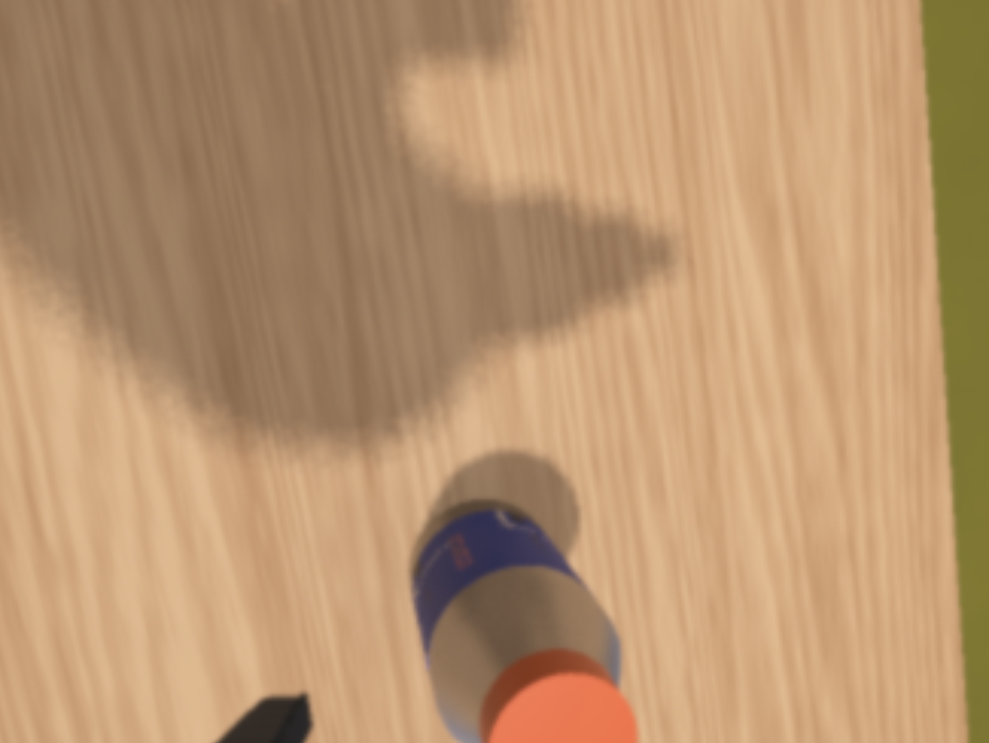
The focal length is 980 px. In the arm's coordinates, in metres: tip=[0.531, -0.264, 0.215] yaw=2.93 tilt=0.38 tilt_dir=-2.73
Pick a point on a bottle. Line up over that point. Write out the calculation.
Bottle: pixel (521, 659)
Going straight down, the gripper lands at: (448, 412)
Gap right in the image ~ 0.003 m
Gap up in the image ~ -0.036 m
Image right, in the arm's axes = (cos(yaw), sin(yaw)) = (cos(2.93), sin(2.93)) = (-0.978, 0.210)
Image up, in the arm's axes = (-sin(yaw), cos(yaw)) = (-0.210, -0.978)
Move = gap right * image right + gap up * image up = 0.003 * (-0.978, 0.210) + (-0.036) * (-0.210, -0.978) = (0.005, 0.036) m
Goal = tip + move = (0.531, -0.264) + (0.005, 0.036) = (0.536, -0.228) m
Length of the move = sqrt(0.005**2 + 0.036**2) = 0.036 m
Lined up already (within 0.02 m)? 0.036 >= 0.02, so no
